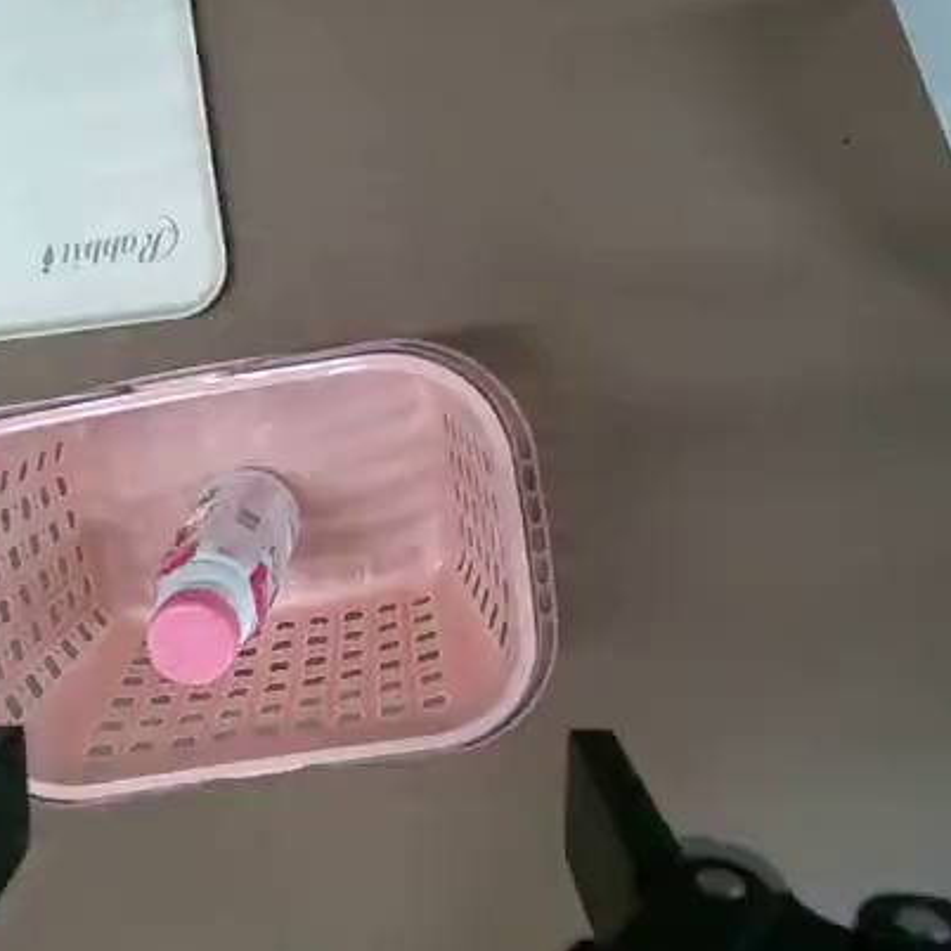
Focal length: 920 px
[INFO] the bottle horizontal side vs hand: Left.
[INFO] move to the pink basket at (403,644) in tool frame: Right by 32 mm; down by 111 mm; forward by 365 mm.
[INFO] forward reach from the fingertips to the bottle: 265 mm.
